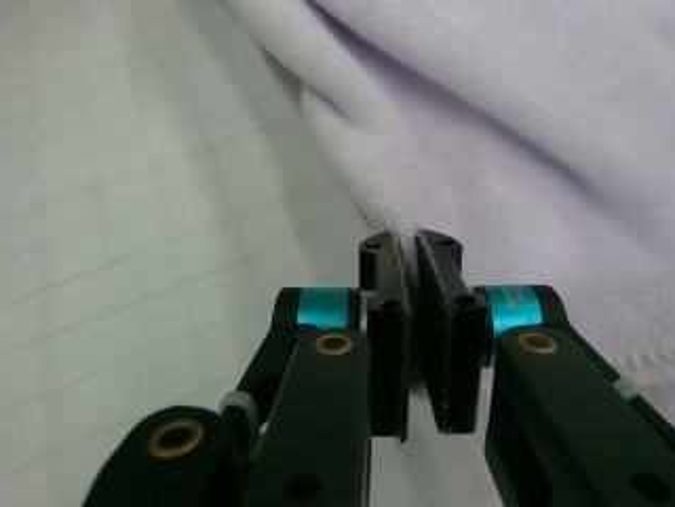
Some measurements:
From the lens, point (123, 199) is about 184 mm away.
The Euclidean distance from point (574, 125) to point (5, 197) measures 226 mm.
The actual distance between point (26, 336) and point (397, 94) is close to 159 mm.
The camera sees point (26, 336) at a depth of 157 mm.
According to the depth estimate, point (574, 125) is 169 mm from the camera.
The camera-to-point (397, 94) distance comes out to 181 mm.
